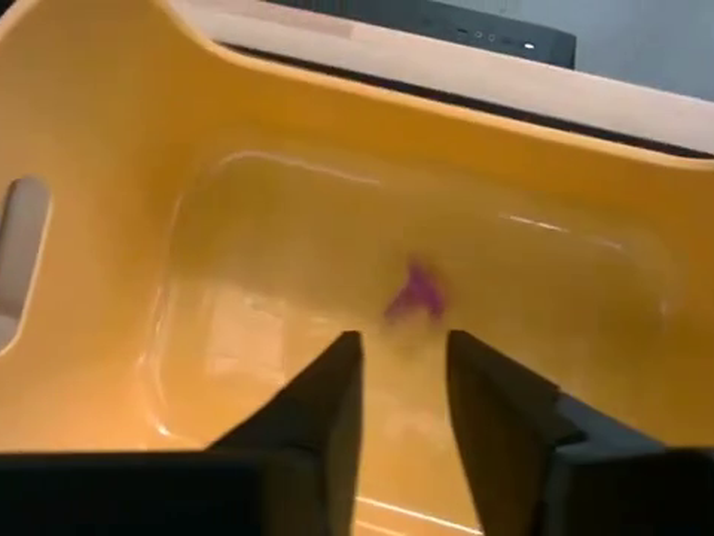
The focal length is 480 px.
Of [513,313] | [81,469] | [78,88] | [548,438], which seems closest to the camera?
[81,469]

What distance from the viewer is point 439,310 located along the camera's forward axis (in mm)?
168

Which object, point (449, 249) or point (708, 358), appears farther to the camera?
point (449, 249)

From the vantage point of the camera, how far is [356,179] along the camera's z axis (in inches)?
6.58

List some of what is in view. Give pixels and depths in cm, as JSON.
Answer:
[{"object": "small purple Halloween decoration", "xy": [414, 291], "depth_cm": 16.9}]

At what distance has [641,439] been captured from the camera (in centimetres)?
6.0

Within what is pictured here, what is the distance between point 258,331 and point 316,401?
0.11 meters

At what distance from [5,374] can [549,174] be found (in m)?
0.17

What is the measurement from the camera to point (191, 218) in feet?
0.59

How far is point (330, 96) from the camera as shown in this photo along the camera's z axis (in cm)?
14.2

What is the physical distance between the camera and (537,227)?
0.16 meters

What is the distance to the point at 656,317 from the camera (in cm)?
15.2

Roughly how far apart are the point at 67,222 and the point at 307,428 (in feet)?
0.35

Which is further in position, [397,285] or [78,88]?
[397,285]

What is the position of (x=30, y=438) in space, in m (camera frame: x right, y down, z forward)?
(-0.092, 0.048, 0.136)

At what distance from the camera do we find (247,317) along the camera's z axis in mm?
177

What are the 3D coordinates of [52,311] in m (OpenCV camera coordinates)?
(-0.086, 0.012, 0.136)

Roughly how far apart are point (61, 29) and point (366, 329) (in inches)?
4.75
